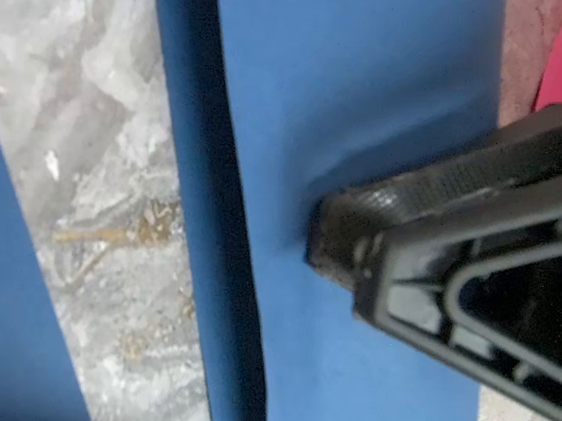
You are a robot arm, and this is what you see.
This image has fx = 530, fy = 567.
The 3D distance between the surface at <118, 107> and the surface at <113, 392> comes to 1.8 in.
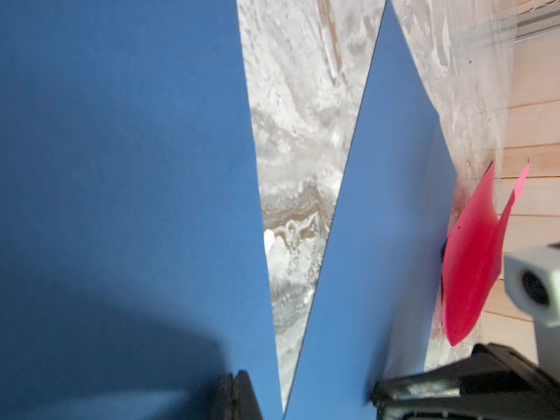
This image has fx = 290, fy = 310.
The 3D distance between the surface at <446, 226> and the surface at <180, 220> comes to 11.4 in.
